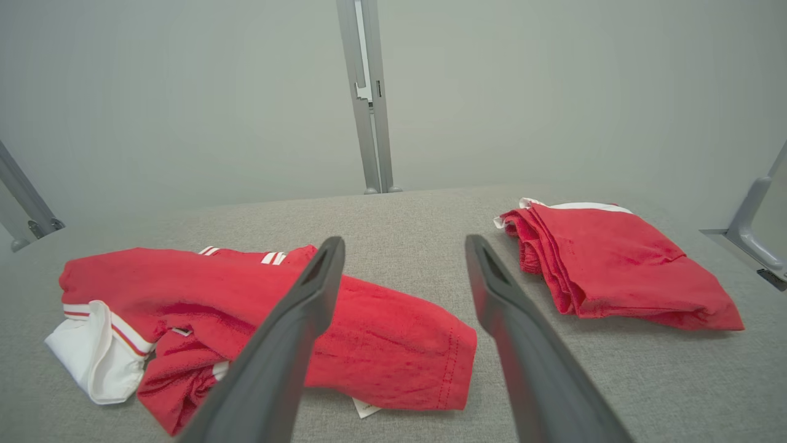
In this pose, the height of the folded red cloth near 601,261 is 54 mm.
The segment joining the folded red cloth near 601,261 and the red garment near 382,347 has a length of 217 mm.
